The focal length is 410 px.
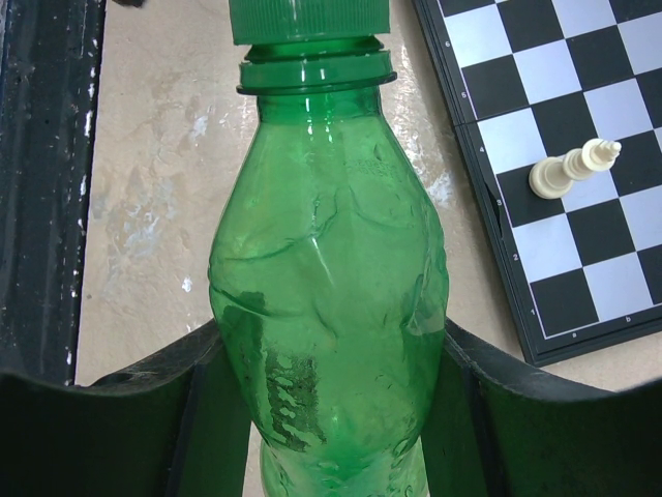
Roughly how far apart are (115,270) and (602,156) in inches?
11.65

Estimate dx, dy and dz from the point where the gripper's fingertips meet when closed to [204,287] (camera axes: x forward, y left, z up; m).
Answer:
(0.122, 0.089, -0.004)

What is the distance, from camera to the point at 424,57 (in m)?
0.280

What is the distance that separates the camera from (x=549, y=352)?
0.808 feet

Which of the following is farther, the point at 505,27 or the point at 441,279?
the point at 505,27

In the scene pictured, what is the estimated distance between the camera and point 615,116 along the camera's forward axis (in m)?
0.256

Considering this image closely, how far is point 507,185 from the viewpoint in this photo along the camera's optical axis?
25.4cm

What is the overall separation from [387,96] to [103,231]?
0.214 metres

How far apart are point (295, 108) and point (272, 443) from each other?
3.00 inches

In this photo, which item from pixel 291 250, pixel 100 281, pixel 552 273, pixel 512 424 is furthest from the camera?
pixel 100 281

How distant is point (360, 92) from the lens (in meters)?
0.075

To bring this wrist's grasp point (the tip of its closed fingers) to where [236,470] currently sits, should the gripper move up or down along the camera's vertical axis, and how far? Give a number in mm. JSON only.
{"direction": "down", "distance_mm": 41}

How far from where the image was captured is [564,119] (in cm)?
25.6

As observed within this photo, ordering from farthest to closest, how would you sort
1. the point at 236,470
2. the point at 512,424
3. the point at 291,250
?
the point at 236,470
the point at 291,250
the point at 512,424

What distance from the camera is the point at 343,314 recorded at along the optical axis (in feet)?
0.262

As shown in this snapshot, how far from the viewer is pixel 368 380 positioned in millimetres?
85

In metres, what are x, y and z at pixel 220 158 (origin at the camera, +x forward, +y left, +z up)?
(0.276, 0.081, 0.065)

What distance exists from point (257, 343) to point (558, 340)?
0.224m

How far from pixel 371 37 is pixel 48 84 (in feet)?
0.981

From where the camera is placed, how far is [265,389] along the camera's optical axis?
0.293 ft

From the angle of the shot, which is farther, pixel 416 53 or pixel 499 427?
pixel 416 53

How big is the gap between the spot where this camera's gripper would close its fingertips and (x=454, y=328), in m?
0.053

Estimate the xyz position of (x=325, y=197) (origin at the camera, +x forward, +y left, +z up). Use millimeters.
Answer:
(78, 3, 11)

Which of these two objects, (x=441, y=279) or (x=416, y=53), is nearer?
(x=441, y=279)

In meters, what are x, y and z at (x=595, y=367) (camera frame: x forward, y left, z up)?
(0.266, -0.169, -0.074)

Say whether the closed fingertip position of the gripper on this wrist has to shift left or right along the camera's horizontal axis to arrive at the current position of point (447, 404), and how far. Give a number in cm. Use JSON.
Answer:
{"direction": "right", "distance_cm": 2.6}

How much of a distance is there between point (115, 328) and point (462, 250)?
238mm
